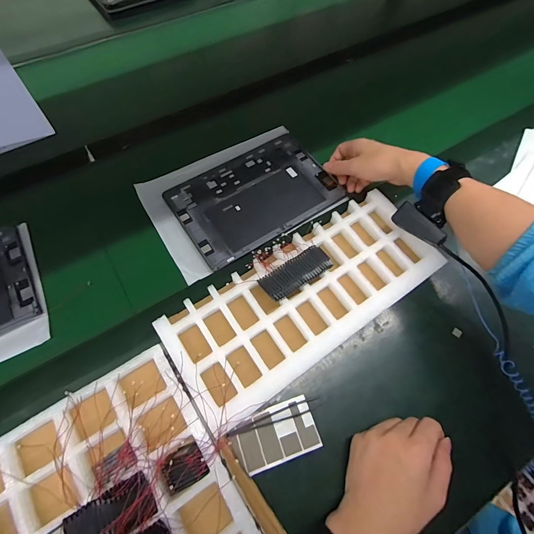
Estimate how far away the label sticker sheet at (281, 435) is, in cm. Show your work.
Edge pixels: (234, 453), (313, 419)
Physical span ≈ 9.9 cm
Span in pixels = √((313 - 234)² + (453 - 419)²) = 86 px
Focal length ≈ 310 px
Depth = focal length × physical span / span in pixels = 310 × 9.9 / 86 = 35.7 cm
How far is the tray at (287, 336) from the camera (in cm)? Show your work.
Edge pixels: (202, 416), (438, 251)
Physical span ≈ 38.1 cm
Span in pixels = √((438 - 202)² + (416 - 251)²) = 288 px
Depth = focal length × physical span / span in pixels = 310 × 38.1 / 288 = 41.0 cm
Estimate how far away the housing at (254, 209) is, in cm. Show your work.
Edge pixels: (185, 233), (317, 162)
Physical span ≈ 24.3 cm
Span in pixels = √((317 - 185)² + (233 - 162)²) = 150 px
Depth = focal length × physical span / span in pixels = 310 × 24.3 / 150 = 50.2 cm
